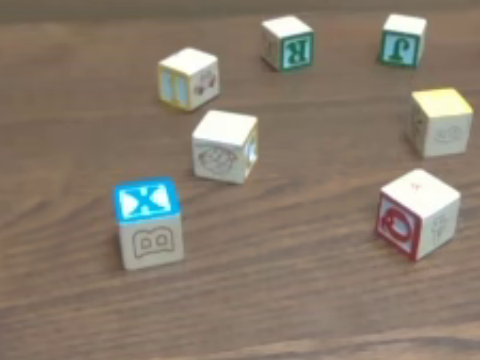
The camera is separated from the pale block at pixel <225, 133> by 39.4 cm.
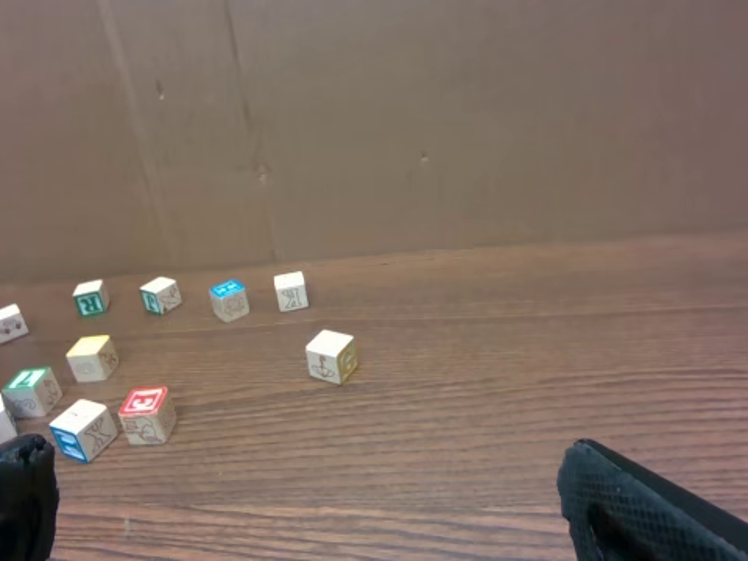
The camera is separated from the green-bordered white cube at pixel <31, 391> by 41.7 cm.
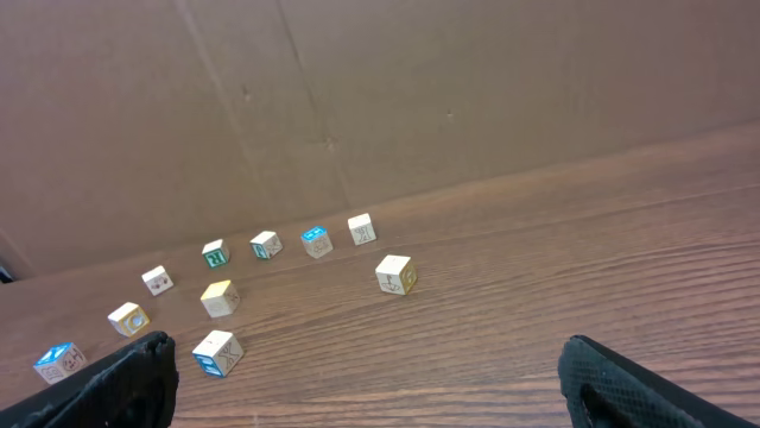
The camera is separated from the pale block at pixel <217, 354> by 37.0 cm.
